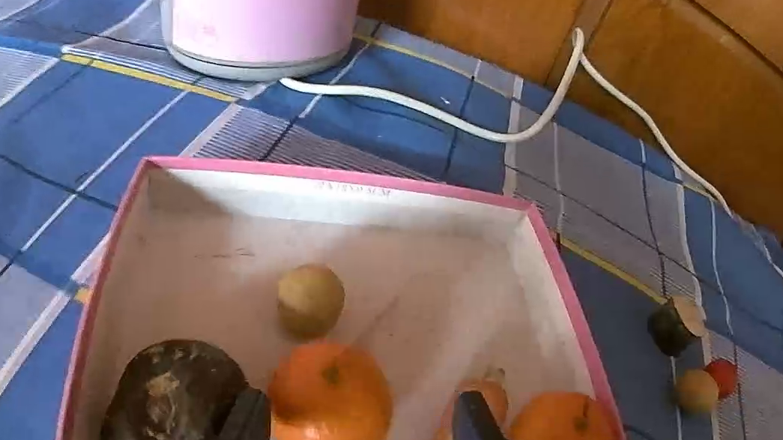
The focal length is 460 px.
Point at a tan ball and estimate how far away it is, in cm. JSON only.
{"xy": [310, 288], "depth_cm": 16.7}
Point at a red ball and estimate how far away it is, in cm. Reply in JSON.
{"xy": [722, 370], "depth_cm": 21.3}
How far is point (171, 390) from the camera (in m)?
0.126
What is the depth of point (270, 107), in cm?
27.2
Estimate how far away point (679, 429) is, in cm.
20.2
